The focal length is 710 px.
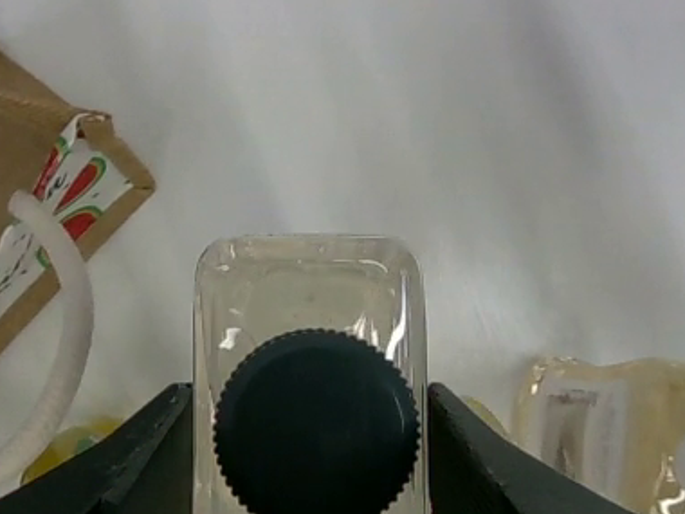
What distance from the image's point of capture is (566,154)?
0.49m

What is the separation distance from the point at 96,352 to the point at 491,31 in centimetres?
33.7

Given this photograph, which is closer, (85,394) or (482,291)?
(85,394)

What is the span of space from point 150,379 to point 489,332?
0.22 metres

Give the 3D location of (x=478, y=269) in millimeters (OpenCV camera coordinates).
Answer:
(89, 9, 472)

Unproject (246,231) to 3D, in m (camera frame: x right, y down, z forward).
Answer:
(-0.062, -0.016, 0.451)

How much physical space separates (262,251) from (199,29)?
1.199ft

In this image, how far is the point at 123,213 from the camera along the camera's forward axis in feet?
1.43

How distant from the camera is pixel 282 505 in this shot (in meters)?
0.11

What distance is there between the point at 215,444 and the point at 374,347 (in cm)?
3.3

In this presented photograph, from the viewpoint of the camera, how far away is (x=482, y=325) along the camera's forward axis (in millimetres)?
468

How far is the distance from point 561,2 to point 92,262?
1.190 ft

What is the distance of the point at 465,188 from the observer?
0.48 metres

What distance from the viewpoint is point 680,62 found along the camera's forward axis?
1.695 ft

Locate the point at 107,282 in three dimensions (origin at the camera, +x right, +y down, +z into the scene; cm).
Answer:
(-14.7, 1.6, 43.3)

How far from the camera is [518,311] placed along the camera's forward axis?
0.47 metres

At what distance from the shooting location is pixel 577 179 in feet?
1.61

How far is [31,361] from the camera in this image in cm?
41.8

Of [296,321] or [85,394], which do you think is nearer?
[296,321]

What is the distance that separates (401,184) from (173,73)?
0.537ft

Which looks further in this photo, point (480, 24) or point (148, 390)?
point (480, 24)

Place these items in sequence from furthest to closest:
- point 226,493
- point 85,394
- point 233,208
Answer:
point 233,208 → point 85,394 → point 226,493

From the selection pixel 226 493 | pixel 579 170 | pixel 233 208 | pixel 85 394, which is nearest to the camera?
pixel 226 493
